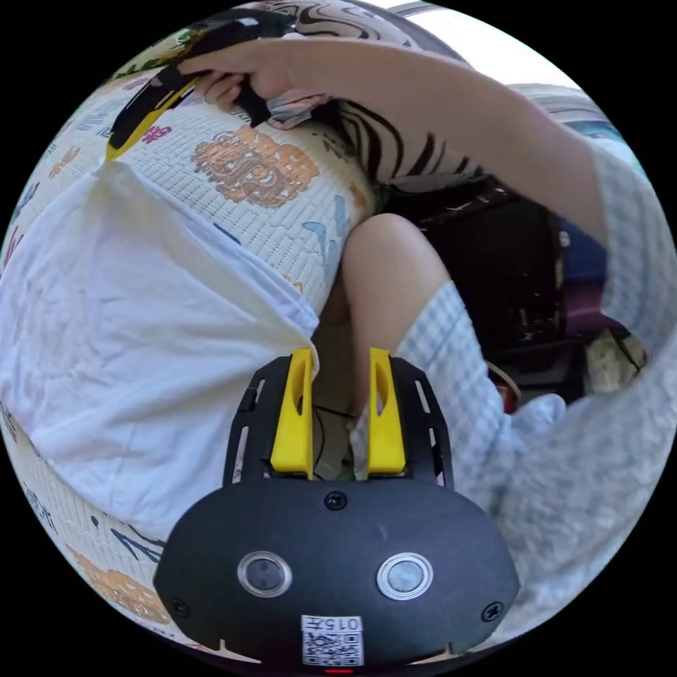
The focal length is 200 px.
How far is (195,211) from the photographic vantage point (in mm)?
137

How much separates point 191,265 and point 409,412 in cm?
19.6

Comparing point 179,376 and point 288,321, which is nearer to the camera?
point 179,376

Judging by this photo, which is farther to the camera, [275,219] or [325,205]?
[325,205]

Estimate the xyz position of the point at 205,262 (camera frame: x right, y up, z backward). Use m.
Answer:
(-0.121, 0.074, -0.144)

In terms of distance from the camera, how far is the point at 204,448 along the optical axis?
5.32 inches

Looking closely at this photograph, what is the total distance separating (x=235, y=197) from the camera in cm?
16.4

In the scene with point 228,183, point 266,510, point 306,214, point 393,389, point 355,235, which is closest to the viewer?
point 266,510

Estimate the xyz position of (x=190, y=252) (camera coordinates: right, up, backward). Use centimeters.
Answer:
(-13.5, 8.3, -13.4)

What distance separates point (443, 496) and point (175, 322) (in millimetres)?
196

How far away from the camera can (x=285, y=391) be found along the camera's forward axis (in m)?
0.088

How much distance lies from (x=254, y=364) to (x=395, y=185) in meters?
0.414

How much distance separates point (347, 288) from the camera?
0.272m

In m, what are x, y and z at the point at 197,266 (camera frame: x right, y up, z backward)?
(-0.126, 0.069, -0.139)

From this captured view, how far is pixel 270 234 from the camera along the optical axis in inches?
7.51

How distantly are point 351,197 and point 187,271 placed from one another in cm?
27.8

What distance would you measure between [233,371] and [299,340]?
0.074m

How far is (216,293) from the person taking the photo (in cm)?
15.0

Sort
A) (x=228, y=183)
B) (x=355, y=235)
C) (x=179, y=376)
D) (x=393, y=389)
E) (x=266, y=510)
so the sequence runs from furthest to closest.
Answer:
(x=355, y=235), (x=228, y=183), (x=179, y=376), (x=393, y=389), (x=266, y=510)

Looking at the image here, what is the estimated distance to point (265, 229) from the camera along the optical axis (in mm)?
187

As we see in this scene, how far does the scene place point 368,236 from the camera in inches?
9.84

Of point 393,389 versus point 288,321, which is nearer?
point 393,389

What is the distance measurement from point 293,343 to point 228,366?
0.230 feet
